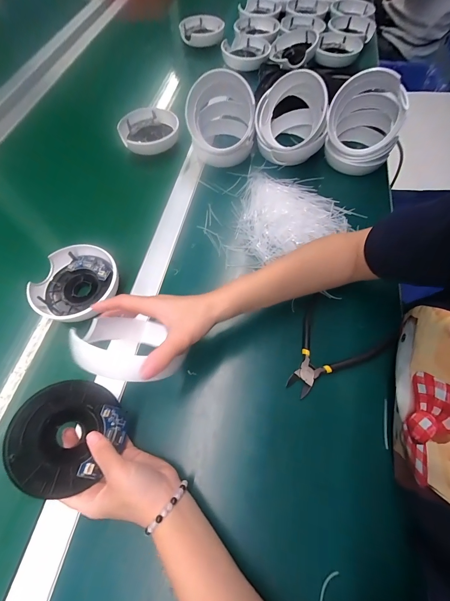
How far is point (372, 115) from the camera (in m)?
0.426
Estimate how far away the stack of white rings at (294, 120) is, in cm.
49.7
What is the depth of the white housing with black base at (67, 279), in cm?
39.6
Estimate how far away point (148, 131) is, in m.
0.529
